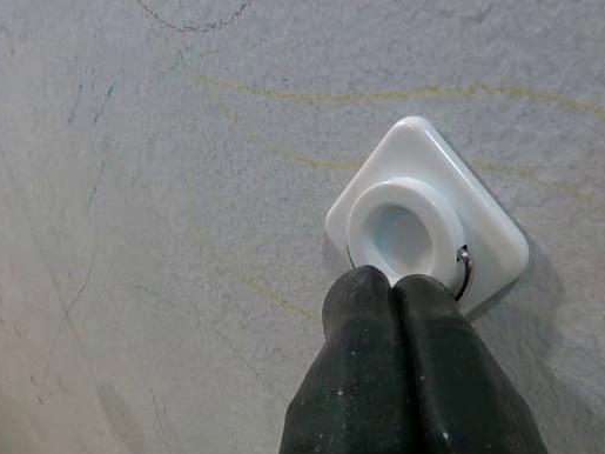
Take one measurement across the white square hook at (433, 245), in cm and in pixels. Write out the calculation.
Real size ≈ 4.5 cm
Edges: (364, 163), (482, 304)
Apparent size = √((482 - 364)² + (304 - 163)²) = 184 px
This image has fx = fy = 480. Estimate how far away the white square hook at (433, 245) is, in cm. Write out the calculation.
Depth = focal length · real size / apparent size = 480 · 4.5 / 184 = 11.7 cm
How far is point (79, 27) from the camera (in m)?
0.194
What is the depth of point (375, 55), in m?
0.112
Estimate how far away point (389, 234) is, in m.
0.119
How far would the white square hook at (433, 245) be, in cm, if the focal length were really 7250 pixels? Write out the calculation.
Depth = focal length · real size / apparent size = 7250 · 4.5 / 184 = 177.3 cm
